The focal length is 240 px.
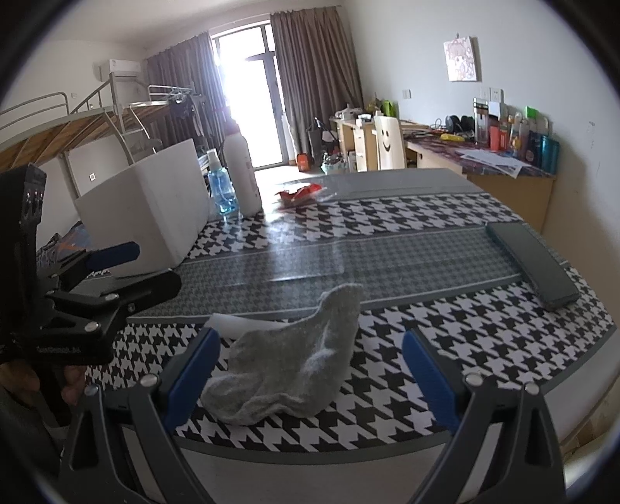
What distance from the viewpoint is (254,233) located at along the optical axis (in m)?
0.34

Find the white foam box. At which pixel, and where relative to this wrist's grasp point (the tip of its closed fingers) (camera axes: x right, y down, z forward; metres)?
(151, 205), offset (-0.202, -0.111, 0.115)

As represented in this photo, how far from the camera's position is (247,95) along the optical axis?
2959 millimetres

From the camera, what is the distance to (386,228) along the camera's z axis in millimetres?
301

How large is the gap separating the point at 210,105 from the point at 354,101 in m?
2.21

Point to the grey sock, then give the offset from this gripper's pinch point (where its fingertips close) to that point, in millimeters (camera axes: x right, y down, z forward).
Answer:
[294, 368], offset (-12, 36, 25)

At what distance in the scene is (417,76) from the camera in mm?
1325

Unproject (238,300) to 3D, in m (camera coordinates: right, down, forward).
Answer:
(-0.074, 0.037, 0.234)

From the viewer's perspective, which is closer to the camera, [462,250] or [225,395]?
[225,395]

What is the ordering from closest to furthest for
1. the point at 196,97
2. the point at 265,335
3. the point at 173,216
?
the point at 265,335 → the point at 173,216 → the point at 196,97

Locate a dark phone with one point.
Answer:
(534, 263)

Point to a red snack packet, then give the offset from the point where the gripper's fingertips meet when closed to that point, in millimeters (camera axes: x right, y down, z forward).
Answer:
(298, 194), offset (-21, -153, 256)

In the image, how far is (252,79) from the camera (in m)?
2.81

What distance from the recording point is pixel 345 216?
1.127ft

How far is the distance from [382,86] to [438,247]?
109.49 inches

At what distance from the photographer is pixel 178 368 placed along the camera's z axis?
0.246 feet

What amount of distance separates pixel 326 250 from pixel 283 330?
133 millimetres

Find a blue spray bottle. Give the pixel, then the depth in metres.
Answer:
(221,190), 0.406 metres

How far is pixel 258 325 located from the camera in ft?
0.63

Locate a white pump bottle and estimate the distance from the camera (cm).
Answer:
[241,174], 35.3 cm

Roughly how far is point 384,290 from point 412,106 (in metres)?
2.15

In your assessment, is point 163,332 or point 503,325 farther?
point 163,332

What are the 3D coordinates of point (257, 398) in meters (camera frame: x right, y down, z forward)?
(-0.035, 0.089, 0.137)
